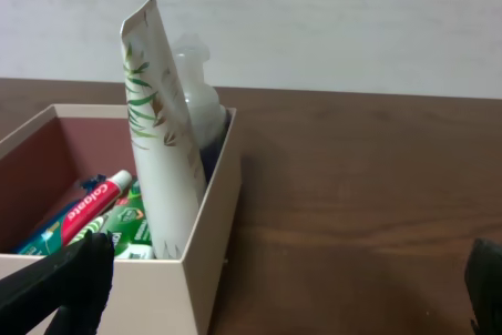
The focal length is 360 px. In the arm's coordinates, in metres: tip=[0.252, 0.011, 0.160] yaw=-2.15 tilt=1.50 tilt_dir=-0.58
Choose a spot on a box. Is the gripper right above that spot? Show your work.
Box: at (71, 144)
Where the gripper would land: below the image
Gap right in the image ≈ -0.236 m
Gap up in the image ≈ 0.263 m
Image right, in the arm's axes = (cos(yaw), sin(yaw)) = (cos(-2.15), sin(-2.15)) = (-0.547, -0.837)
Image up, in the arm's axes = (-sin(yaw), cos(yaw)) = (0.837, -0.547)
Move = gap right × image right + gap up × image up = -0.236 × (-0.547, -0.837) + 0.263 × (0.837, -0.547) = (0.349, 0.054) m
Goal = tip + move = (0.252, 0.011) + (0.349, 0.054) = (0.601, 0.065) m
Distance to move = √(0.349² + 0.054²) = 0.353 m
Lined up (within 0.02 m)? 0.353 ≥ 0.02, so no
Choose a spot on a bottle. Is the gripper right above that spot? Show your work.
Bottle: at (192, 52)
Where the gripper would land: below the image
Gap right in the image ≈ -0.073 m
Gap up in the image ≈ 0.203 m
Image right, in the arm's axes = (cos(yaw), sin(yaw)) = (cos(-2.15), sin(-2.15)) = (-0.547, -0.837)
Image up, in the arm's axes = (-sin(yaw), cos(yaw)) = (0.837, -0.547)
Move = gap right × image right + gap up × image up = -0.073 × (-0.547, -0.837) + 0.203 × (0.837, -0.547) = (0.210, -0.050) m
Goal = tip + move = (0.252, 0.011) + (0.210, -0.050) = (0.462, -0.039) m
Distance to move = √(0.210² + (-0.050)²) = 0.216 m
Lined up (within 0.02 m)? 0.216 ≥ 0.02, so no
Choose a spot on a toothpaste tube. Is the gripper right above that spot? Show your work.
Toothpaste tube: at (55, 236)
Where the gripper would land: below the image
Gap right in the image ≈ -0.207 m
Gap up in the image ≈ 0.161 m
Image right, in the arm's axes = (cos(yaw), sin(yaw)) = (cos(-2.15), sin(-2.15)) = (-0.547, -0.837)
Image up, in the arm's axes = (-sin(yaw), cos(yaw)) = (0.837, -0.547)
Move = gap right × image right + gap up × image up = -0.207 × (-0.547, -0.837) + 0.161 × (0.837, -0.547) = (0.248, 0.085) m
Goal = tip + move = (0.252, 0.011) + (0.248, 0.085) = (0.500, 0.096) m
Distance to move = √(0.248² + 0.085²) = 0.262 m
Lined up (within 0.02 m)? 0.262 ≥ 0.02, so no
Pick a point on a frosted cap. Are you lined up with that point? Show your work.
Frosted cap: at (120, 179)
Where the gripper would land: below the image
Gap right in the image ≈ -0.181 m
Gap up in the image ≈ 0.239 m
Image right, in the arm's axes = (cos(yaw), sin(yaw)) = (cos(-2.15), sin(-2.15)) = (-0.547, -0.837)
Image up, in the arm's axes = (-sin(yaw), cos(yaw)) = (0.837, -0.547)
Move = gap right × image right + gap up × image up = -0.181 × (-0.547, -0.837) + 0.239 × (0.837, -0.547) = (0.299, 0.021) m
Goal = tip + move = (0.252, 0.011) + (0.299, 0.021) = (0.551, 0.032) m
Distance to move = √(0.299² + 0.021²) = 0.300 m
Lined up (within 0.02 m)? 0.300 ≥ 0.02, so no
